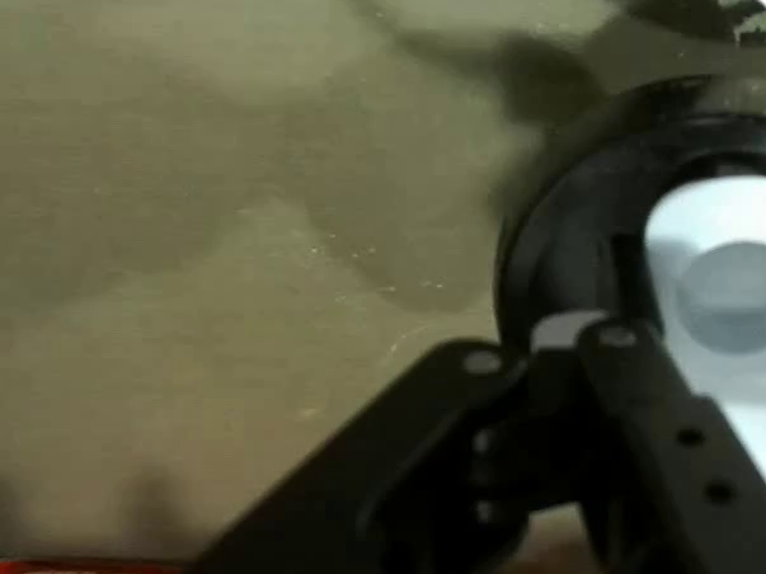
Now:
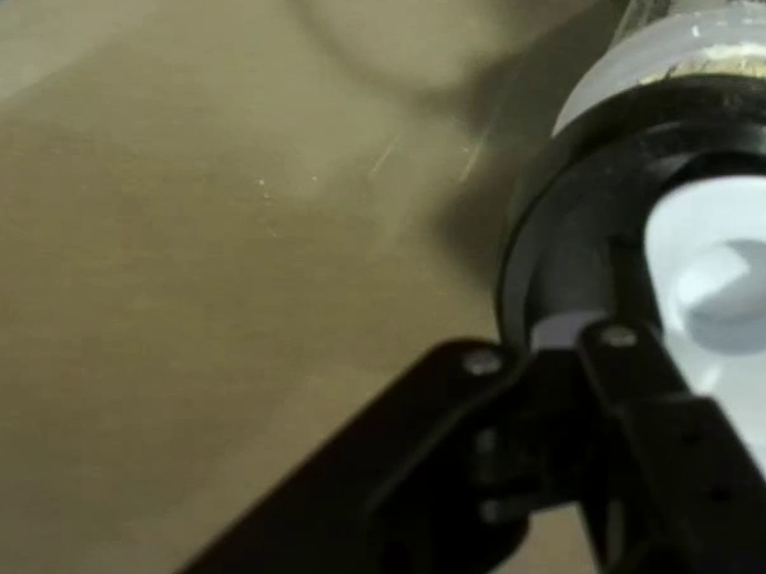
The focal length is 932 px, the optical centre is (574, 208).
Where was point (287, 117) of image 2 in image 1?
out of view
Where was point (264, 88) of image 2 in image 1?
out of view
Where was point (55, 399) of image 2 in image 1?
out of view
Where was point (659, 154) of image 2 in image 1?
moved
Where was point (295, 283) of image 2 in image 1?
out of view
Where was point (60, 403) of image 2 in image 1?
out of view
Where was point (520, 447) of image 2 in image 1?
on the gripper
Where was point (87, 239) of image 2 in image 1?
out of view
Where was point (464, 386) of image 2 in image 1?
on the gripper
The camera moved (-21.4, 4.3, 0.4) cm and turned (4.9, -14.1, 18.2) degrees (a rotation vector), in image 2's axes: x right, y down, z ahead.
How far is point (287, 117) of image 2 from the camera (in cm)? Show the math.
Match in image 1: out of view, so can't triangulate
Depth by eye ≈ 37.0 cm
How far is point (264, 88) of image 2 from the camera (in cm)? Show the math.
Match in image 1: out of view, so can't triangulate
Depth by eye ≈ 36.5 cm
